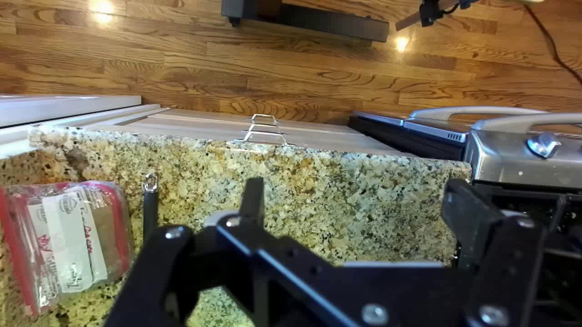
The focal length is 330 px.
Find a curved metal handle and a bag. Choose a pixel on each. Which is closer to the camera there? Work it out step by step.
Curved metal handle: at (441, 114), depth ≈ 100.1 cm
Bag: at (65, 218), depth ≈ 51.4 cm
Depths: 51.4 < 100.1
Closer to the camera: bag
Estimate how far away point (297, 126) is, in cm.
123.6
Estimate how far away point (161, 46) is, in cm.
145.7
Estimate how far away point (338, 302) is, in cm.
7.2
